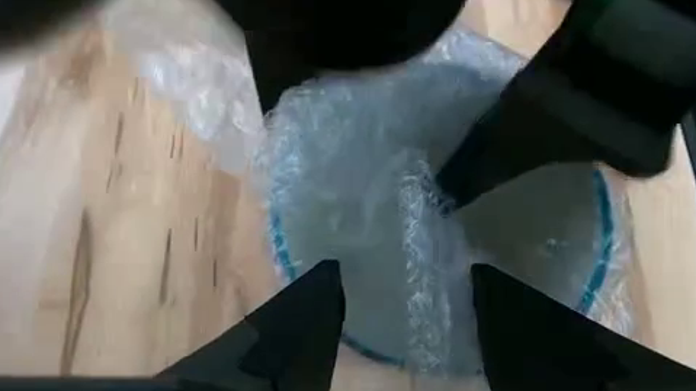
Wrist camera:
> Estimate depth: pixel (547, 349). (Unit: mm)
Roughly 69 mm.
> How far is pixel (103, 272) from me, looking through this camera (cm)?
Roughly 23.3 cm.
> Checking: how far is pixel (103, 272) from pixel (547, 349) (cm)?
Roughly 22.2 cm.
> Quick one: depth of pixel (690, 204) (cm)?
Roughly 23.0 cm.
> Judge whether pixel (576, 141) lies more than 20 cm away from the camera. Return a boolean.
False
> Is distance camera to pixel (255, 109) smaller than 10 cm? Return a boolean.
False
